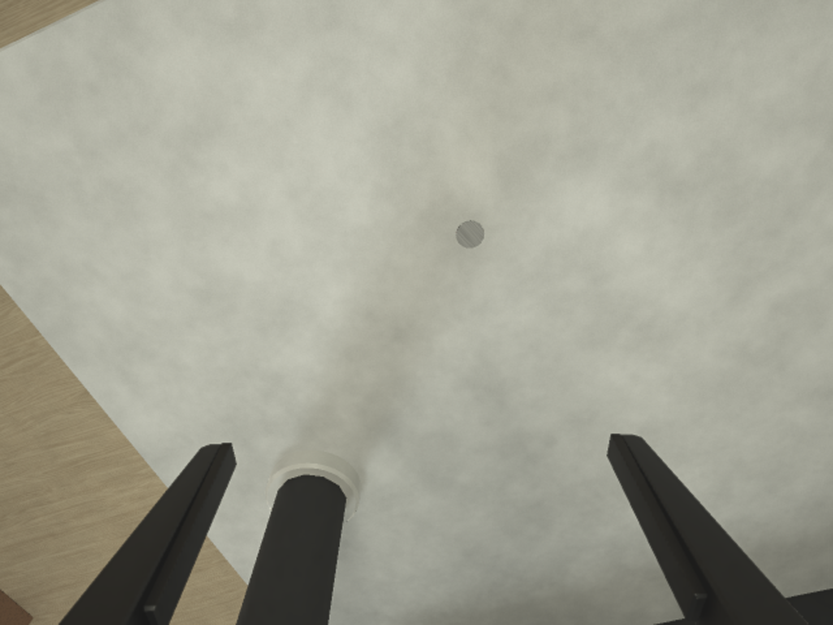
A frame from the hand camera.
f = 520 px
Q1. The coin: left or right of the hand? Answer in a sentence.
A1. Relative to the end effector, the coin falls on the right.

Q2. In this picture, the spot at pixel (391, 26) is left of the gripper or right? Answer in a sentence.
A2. Relative to the gripper, the spot at pixel (391, 26) is on the left.

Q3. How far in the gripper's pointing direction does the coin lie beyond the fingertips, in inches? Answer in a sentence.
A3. Counting only the direction the gripper points, the coin is ahead of the jaw tips by 11.0 inches.

